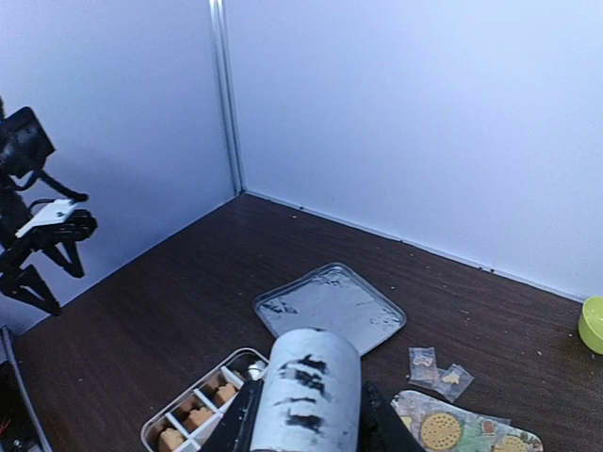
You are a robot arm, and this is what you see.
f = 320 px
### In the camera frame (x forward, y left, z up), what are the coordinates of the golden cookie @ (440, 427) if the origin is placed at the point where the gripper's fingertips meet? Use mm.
(204, -154, -183)

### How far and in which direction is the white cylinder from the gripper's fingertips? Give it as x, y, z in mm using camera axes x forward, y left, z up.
(-33, 1, 16)

